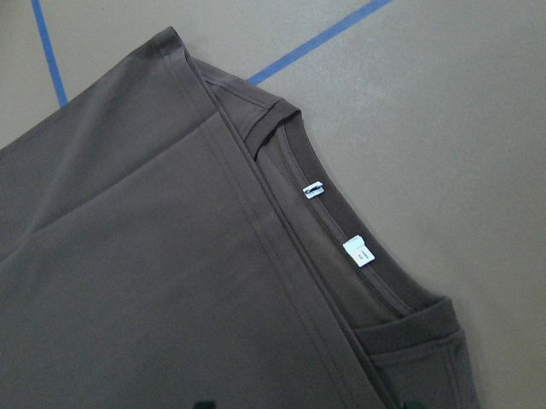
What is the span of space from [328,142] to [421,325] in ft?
0.46

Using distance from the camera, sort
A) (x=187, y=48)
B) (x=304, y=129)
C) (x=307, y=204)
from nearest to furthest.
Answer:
(x=307, y=204)
(x=304, y=129)
(x=187, y=48)

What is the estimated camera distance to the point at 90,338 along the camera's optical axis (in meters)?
0.30

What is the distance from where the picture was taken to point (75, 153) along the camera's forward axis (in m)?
0.36

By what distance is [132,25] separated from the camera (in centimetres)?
39.4

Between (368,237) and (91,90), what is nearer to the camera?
(368,237)

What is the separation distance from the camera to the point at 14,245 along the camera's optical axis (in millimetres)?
355

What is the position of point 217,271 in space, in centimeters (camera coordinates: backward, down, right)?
(-28.7, 5.0, -4.1)

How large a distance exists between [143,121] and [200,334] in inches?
7.53

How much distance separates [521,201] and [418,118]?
3.32 inches

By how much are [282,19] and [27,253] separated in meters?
0.30

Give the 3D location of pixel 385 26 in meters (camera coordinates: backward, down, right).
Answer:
(-0.304, -0.136, 0.086)

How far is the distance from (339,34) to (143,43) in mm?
186

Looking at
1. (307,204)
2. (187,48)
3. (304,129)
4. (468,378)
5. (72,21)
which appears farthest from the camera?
(72,21)

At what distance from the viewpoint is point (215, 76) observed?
1.120 ft

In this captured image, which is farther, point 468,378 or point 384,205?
point 384,205

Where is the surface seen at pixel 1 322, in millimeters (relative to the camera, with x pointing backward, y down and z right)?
(-335, 102, -233)

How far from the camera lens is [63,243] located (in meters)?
0.34

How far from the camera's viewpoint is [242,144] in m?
0.31

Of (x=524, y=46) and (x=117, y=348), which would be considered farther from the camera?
(x=117, y=348)

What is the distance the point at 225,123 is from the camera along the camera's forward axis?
0.32 m

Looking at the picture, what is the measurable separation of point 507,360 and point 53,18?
525mm

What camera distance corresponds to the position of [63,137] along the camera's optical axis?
0.38 m
